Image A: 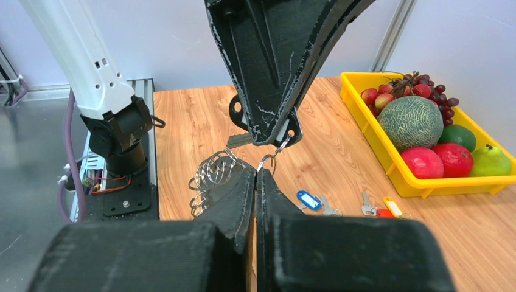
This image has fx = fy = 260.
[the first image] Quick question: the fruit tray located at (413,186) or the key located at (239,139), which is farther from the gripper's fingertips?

The fruit tray

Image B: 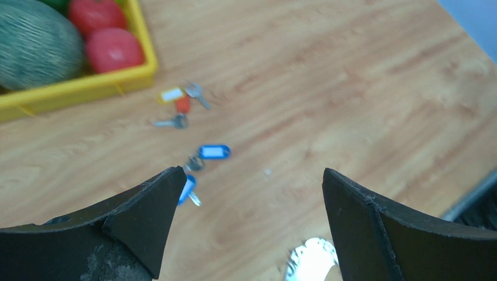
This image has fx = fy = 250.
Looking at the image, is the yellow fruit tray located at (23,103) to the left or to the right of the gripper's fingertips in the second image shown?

Left

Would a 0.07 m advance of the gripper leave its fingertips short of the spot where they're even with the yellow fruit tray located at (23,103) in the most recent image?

Yes

